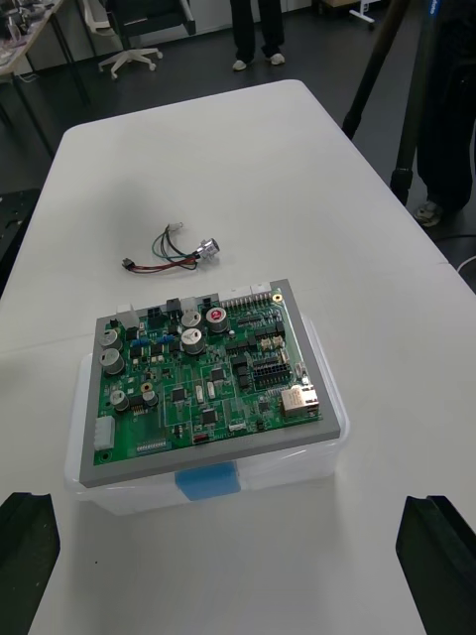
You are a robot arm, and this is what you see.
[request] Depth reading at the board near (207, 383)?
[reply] 0.311 m
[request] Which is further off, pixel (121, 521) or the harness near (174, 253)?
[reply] the harness near (174, 253)
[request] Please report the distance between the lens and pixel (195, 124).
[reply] 1.035 m
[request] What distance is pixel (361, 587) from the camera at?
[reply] 0.330 m
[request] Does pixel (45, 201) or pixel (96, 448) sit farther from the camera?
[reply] pixel (45, 201)
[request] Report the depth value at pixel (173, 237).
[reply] 0.702 m
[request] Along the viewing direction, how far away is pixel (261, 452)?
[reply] 0.285 m
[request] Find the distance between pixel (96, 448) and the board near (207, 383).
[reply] 0.096 m
